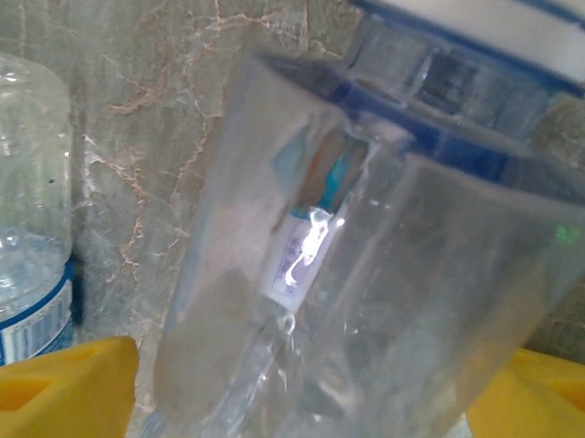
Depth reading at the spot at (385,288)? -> approx. 9.5 cm
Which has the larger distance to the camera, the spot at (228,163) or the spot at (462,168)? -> the spot at (228,163)
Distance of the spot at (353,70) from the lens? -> approx. 8.6 cm
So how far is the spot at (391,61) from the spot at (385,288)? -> approx. 5.3 cm
